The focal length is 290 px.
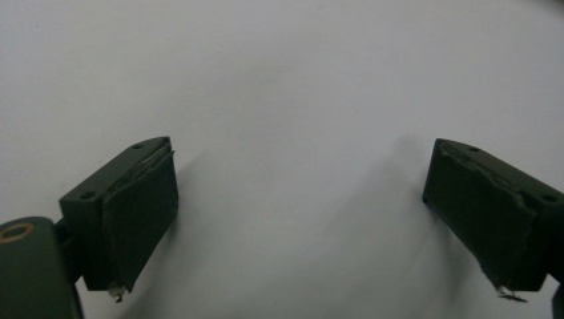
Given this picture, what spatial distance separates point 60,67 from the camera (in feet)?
0.402

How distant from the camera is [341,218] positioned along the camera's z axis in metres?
0.099

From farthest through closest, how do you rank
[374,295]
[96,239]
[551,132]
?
1. [551,132]
2. [374,295]
3. [96,239]

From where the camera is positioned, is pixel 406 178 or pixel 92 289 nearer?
pixel 92 289

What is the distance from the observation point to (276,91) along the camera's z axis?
0.394 ft

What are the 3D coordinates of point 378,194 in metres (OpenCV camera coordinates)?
(0.034, 0.012, 0.103)

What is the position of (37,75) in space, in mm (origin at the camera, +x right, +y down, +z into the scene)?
(-103, -36, 120)

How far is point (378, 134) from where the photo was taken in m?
0.113

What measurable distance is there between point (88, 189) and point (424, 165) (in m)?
0.106

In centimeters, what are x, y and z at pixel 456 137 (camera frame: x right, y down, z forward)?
(6.9, -0.9, 11.3)

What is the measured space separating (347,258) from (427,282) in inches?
1.02

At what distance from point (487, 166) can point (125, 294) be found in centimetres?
10.8

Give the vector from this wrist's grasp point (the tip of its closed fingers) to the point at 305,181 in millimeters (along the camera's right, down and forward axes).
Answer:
(-2, 6, -8)

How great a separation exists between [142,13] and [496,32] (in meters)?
0.170

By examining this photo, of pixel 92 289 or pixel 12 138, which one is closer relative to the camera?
pixel 92 289

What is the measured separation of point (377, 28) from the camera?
137mm

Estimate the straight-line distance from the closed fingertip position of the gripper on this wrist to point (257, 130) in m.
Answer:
0.023

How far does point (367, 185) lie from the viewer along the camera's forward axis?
4.09 inches

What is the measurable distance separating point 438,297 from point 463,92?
0.084 m

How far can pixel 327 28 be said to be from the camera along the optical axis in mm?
136

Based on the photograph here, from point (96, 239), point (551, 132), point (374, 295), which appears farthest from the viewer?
point (551, 132)

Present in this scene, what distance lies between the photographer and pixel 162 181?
8.1 centimetres

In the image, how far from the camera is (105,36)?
13.0 cm

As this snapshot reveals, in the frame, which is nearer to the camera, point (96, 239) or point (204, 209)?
point (96, 239)

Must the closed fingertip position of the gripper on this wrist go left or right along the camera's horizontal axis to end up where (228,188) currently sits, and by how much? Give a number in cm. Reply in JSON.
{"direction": "left", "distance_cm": 2.9}

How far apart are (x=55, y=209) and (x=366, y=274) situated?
106mm

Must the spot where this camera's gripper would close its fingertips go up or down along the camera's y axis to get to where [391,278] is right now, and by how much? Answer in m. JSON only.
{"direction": "down", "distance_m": 0.036}
